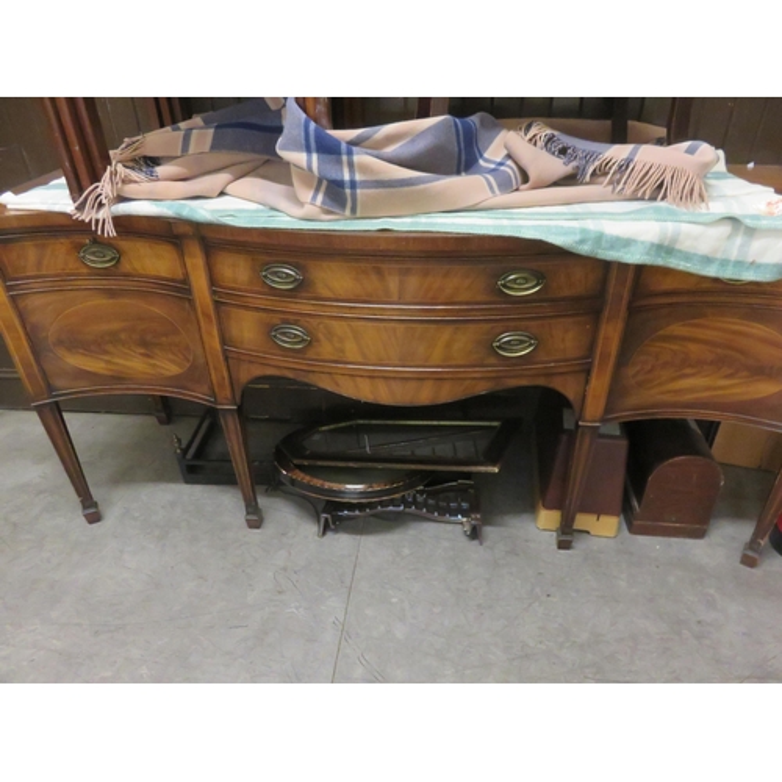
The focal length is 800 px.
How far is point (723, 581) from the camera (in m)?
1.940
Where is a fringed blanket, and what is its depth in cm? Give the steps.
Position in the image: (388, 165)
Edges: (111, 165), (712, 165)
Apparent size = 712 - 111 = 601 px
Actual size ≈ 118.5 cm
Distance from the camera = focal length · actual size / apparent size = 800 · 118.5 / 601 = 157.7 cm
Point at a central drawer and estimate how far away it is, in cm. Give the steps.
Position in the image: (405, 279)
Edges: (211, 276), (602, 282)
Apparent size = √((602 - 211)² + (282 - 276)²) = 391 px
Actual size ≈ 77.6 cm
Distance from the camera = focal length · actual size / apparent size = 800 · 77.6 / 391 = 158.8 cm
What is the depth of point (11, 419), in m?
2.619
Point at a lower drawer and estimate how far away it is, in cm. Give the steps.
Position in the image: (410, 340)
Edges: (222, 330), (591, 343)
Apparent size = √((591 - 222)² + (343 - 330)²) = 369 px
Actual size ≈ 77.0 cm
Distance from the camera = focal length · actual size / apparent size = 800 · 77.0 / 369 = 166.9 cm
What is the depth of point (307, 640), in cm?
182.6
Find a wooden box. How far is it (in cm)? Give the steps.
Position in the image: (670, 480)
Edges: (662, 419), (676, 537)
Apparent size = √((676 - 662)² + (537 - 419)²) = 119 px
Actual size ≈ 29.5 cm
Distance from the camera = focal length · actual size / apparent size = 800 · 29.5 / 119 = 198.3 cm
